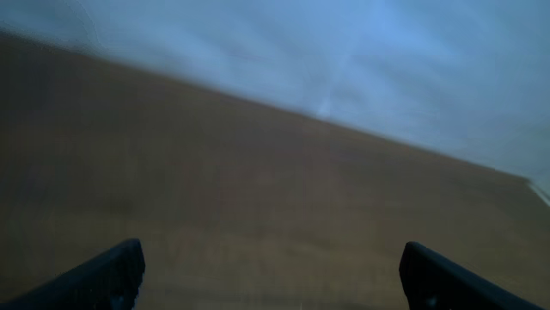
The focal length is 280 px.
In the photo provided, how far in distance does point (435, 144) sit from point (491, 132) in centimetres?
15.3

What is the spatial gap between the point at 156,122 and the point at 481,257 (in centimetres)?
61.5

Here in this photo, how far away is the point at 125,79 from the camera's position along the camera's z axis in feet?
1.742

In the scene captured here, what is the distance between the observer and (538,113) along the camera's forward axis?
0.740 meters

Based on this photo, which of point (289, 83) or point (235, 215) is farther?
point (289, 83)

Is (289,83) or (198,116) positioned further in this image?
(289,83)

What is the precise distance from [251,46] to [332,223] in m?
0.394

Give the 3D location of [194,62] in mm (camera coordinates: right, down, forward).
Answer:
(-160, -201, 601)

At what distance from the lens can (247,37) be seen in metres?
0.575

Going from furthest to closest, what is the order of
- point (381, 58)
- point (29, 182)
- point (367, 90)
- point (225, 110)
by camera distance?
point (367, 90) > point (381, 58) > point (225, 110) > point (29, 182)

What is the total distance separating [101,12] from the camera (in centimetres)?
53.0

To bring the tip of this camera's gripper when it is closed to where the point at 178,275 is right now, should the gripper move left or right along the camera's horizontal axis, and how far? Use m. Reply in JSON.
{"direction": "left", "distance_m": 0.094}

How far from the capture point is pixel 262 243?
356 millimetres

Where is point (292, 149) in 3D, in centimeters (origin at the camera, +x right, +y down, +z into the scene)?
(4.7, -1.2, 55.0)

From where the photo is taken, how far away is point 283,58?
0.609 metres

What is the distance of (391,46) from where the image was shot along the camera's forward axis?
0.607m

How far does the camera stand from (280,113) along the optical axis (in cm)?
64.8

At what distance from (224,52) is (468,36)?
53.3 centimetres

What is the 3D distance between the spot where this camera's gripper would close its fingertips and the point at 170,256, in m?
0.243

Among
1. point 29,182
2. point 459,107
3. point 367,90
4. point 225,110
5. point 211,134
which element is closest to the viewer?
point 29,182

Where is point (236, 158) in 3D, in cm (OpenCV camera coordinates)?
(-5.3, 0.5, 46.7)

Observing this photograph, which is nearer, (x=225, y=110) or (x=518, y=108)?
(x=225, y=110)

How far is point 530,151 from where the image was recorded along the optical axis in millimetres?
829

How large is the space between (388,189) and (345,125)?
224 millimetres

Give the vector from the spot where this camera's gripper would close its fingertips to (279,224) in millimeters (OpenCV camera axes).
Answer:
(15, 60, 294)

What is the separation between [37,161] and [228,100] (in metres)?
0.358

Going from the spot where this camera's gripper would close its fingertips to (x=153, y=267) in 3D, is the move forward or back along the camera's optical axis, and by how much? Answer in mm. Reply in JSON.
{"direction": "forward", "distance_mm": 190}
